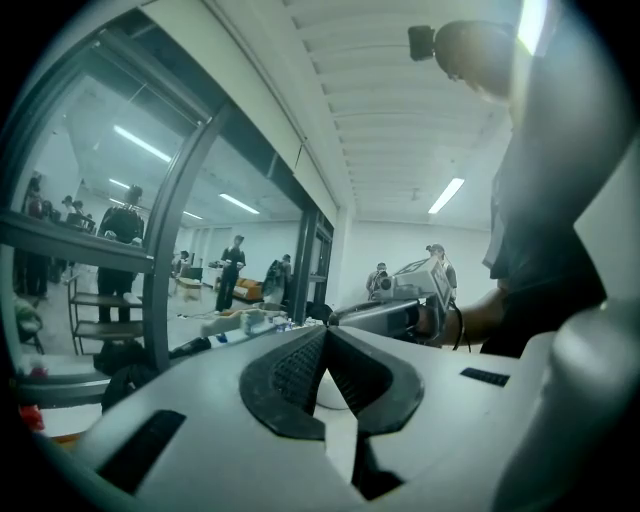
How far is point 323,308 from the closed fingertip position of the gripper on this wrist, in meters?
2.441

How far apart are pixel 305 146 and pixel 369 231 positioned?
2782 mm

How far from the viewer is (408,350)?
66 mm

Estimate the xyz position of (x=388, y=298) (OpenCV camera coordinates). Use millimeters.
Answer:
(92, 61, 201)

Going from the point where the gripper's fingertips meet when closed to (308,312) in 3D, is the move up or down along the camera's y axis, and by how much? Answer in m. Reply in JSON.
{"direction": "down", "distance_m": 0.862}

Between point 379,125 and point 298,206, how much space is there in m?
1.524

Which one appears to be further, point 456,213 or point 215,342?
point 456,213

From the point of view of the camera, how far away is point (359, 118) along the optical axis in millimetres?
1392

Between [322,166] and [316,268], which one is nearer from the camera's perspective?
[322,166]

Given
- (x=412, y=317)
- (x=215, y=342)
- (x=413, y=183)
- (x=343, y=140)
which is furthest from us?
(x=413, y=183)

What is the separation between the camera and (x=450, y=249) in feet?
10.309

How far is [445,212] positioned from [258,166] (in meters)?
3.756

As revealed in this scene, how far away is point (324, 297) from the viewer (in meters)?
2.891

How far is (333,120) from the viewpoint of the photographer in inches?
58.18

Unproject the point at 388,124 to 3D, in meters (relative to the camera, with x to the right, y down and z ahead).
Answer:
(0.771, -1.564, 1.384)

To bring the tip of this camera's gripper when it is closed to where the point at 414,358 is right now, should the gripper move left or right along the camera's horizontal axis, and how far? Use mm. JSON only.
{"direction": "right", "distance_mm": 35}

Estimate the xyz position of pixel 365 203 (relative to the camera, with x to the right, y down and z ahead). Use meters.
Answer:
(0.970, -1.211, 3.346)

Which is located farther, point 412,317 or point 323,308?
point 323,308

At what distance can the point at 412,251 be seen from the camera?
341.9 cm

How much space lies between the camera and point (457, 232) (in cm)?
315.0

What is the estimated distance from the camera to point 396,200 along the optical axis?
9.718 feet

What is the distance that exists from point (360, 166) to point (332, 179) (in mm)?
538

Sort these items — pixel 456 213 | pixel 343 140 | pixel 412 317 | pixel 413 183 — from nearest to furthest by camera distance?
1. pixel 412 317
2. pixel 343 140
3. pixel 413 183
4. pixel 456 213

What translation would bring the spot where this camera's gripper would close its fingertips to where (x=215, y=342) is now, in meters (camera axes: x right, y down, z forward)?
(-0.970, 0.723, 0.957)

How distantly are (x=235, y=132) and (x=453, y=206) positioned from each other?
380.5cm

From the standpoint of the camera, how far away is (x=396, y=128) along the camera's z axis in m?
1.406

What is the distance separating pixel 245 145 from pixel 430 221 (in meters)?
4.148
